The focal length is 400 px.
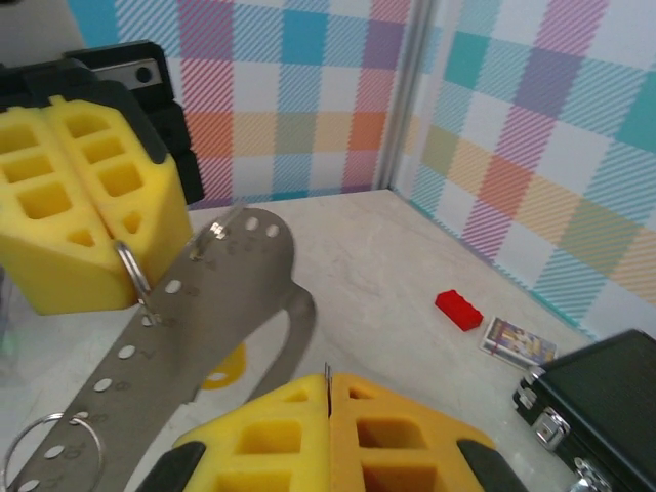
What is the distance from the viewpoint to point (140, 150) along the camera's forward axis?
4.54 inches

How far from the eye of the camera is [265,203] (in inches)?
31.44

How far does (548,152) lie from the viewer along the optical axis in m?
0.627

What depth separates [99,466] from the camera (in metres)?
0.098

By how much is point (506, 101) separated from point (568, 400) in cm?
49.4

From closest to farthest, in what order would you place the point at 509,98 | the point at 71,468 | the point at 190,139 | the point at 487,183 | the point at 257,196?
the point at 71,468
the point at 190,139
the point at 509,98
the point at 487,183
the point at 257,196

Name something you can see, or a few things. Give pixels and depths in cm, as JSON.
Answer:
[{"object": "grey perforated metal strip", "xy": [195, 328], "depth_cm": 10.8}]

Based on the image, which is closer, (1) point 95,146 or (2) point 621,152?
(1) point 95,146

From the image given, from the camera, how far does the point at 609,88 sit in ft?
1.774

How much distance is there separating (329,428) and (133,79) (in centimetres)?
15.0

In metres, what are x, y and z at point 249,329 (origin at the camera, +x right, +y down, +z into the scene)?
(-0.022, 0.025, 0.121)

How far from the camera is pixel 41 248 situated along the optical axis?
0.093m

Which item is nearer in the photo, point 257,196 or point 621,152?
point 621,152

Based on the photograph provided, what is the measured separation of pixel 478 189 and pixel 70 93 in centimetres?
73.8

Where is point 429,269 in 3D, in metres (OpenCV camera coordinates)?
(0.180, 0.036, 0.680)

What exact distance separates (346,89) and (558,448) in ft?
2.290

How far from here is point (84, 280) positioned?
0.321 ft

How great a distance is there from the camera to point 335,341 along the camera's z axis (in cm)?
51.1
